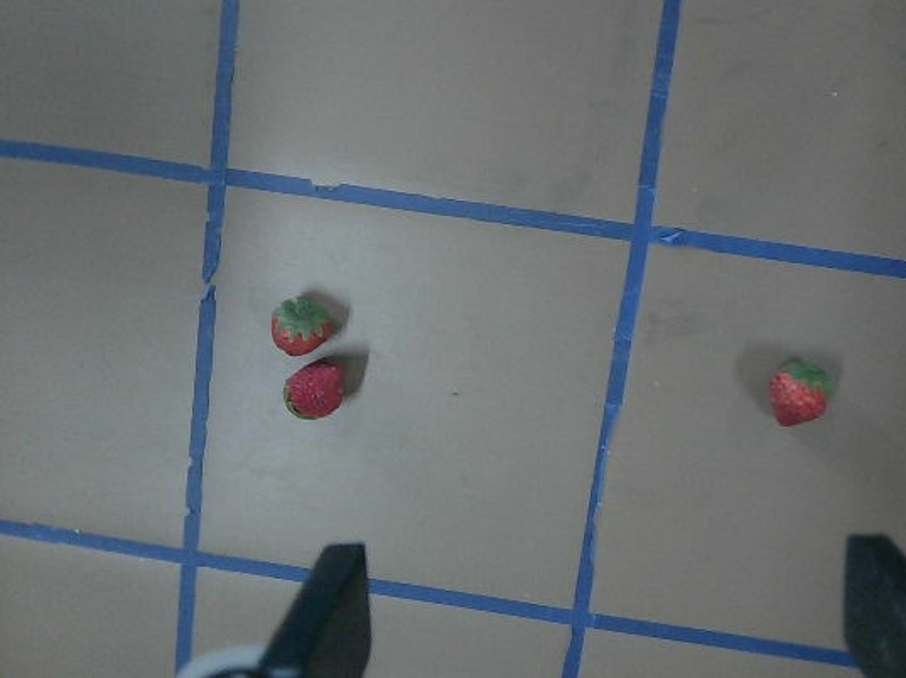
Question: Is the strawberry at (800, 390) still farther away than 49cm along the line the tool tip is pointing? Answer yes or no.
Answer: No

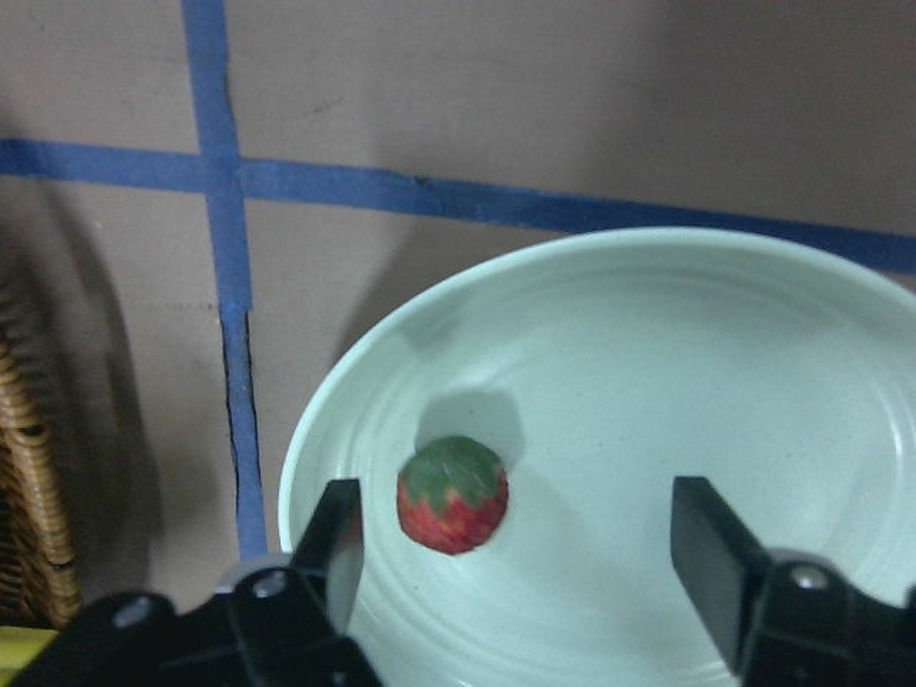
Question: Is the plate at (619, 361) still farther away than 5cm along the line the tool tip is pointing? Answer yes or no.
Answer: No

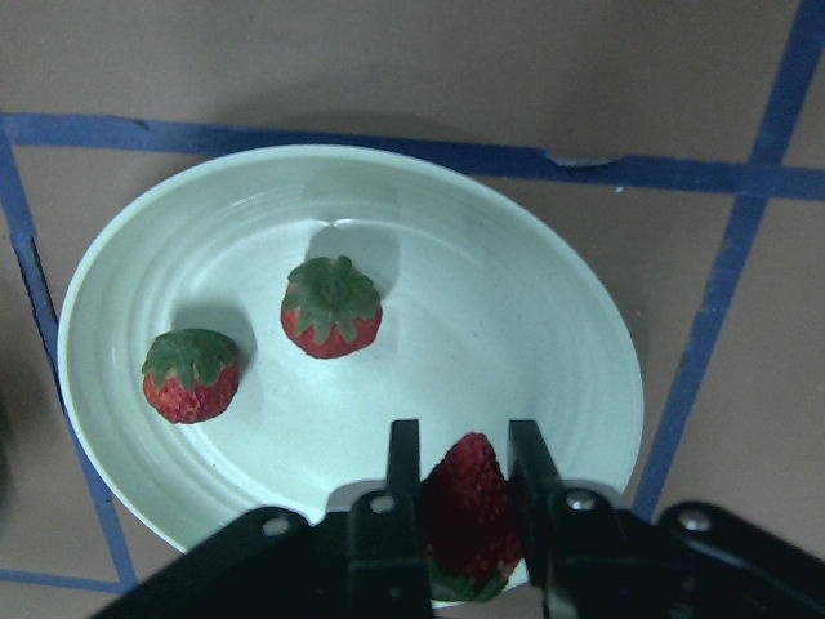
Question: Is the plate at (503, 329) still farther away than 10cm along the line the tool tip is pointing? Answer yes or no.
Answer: No

